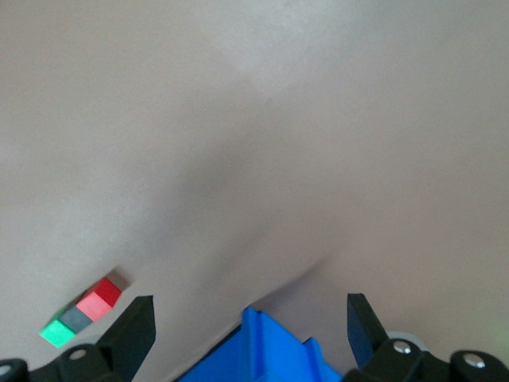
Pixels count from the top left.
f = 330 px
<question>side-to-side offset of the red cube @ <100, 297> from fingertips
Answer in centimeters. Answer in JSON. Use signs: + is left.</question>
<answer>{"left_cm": 21.9}</answer>
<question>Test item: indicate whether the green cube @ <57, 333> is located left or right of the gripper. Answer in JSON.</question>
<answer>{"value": "left"}</answer>
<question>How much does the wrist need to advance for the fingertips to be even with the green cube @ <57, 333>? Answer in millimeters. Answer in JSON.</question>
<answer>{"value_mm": 264}</answer>
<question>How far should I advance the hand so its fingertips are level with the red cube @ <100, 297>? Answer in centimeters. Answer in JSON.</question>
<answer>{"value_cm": 26.2}</answer>
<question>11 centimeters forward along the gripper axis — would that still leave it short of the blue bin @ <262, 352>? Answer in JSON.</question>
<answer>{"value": true}</answer>
